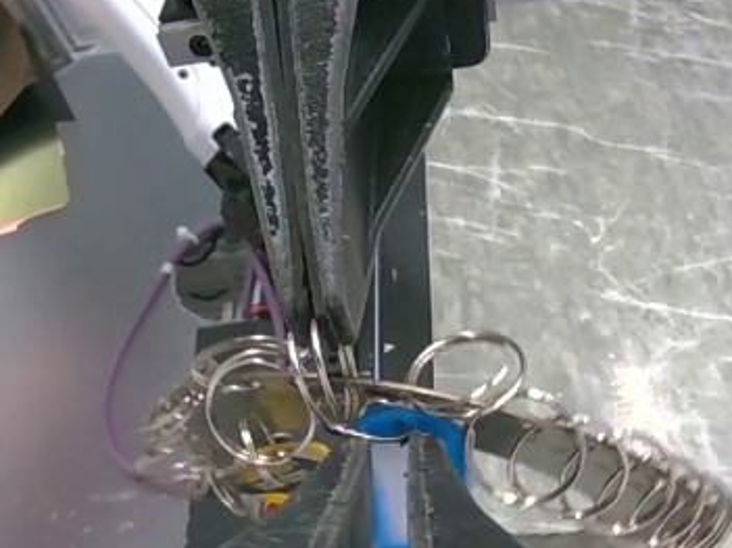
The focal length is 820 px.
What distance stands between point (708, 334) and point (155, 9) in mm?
386

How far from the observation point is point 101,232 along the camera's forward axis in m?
0.66

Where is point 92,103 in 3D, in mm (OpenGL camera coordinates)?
(-238, 148, -748)

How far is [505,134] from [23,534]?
0.45 metres

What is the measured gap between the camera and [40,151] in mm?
721

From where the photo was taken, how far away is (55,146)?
2.363 ft

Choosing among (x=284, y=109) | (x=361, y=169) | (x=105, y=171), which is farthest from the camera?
(x=105, y=171)

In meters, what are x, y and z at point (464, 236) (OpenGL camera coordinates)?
(0.072, 0.027, -0.601)

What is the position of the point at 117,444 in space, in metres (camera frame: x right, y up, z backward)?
(-0.166, -0.115, -0.551)

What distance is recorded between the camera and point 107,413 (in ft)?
1.86

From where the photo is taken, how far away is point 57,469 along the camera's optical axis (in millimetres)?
550

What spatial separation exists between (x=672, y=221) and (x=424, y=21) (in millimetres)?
445

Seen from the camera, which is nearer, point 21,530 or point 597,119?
point 21,530

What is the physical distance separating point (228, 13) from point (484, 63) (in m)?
0.58

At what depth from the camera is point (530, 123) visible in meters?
0.65

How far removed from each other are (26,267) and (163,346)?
14.9 cm

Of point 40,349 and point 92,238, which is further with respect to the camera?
point 92,238

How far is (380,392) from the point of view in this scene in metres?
0.15

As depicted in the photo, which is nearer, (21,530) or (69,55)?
(21,530)

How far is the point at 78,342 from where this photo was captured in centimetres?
60.6

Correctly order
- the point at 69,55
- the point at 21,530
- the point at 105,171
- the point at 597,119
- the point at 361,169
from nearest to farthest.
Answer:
the point at 361,169, the point at 21,530, the point at 597,119, the point at 105,171, the point at 69,55

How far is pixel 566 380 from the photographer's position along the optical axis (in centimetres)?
52.0
